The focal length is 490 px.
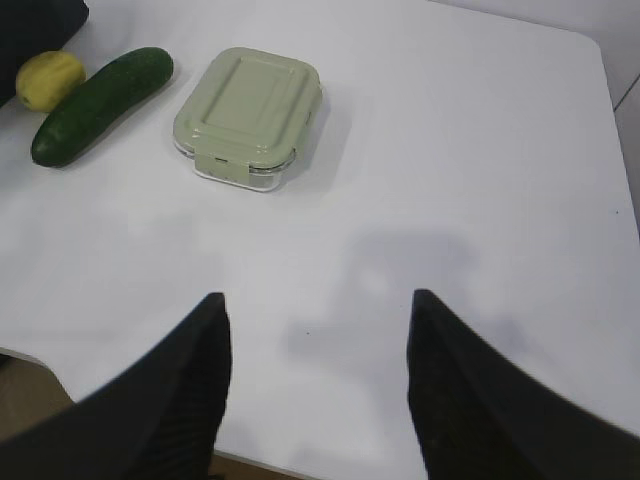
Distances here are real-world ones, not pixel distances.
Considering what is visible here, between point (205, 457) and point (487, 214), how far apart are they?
1.286 ft

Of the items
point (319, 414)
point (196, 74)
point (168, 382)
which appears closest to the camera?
point (168, 382)

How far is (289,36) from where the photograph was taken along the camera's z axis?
57.5 centimetres

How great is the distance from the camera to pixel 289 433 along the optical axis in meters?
0.323

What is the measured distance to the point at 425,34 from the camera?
602mm

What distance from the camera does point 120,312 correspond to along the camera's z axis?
360 mm

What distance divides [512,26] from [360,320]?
46.4 cm

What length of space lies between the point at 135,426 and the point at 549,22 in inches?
27.96

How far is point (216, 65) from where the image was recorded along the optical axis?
44.5 centimetres

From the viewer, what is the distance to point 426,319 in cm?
10.3

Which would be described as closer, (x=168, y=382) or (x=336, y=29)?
(x=168, y=382)

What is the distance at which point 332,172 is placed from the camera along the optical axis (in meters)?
0.459

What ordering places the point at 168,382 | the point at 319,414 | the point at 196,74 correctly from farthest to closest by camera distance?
the point at 196,74 → the point at 319,414 → the point at 168,382

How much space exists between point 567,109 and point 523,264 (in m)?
0.225

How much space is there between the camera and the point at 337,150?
1.561 ft

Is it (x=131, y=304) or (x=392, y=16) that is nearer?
(x=131, y=304)

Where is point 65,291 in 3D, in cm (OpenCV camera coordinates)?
(-18.9, 5.1, 36.5)

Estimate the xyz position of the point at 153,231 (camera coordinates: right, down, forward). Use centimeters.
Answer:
(-13.8, 0.8, 40.2)

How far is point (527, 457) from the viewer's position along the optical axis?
0.194 feet

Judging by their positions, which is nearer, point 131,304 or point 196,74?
point 131,304

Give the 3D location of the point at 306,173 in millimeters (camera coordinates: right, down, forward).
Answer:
(-15, -45, 455)

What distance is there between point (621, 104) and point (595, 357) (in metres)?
0.433

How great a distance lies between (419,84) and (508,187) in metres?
0.158
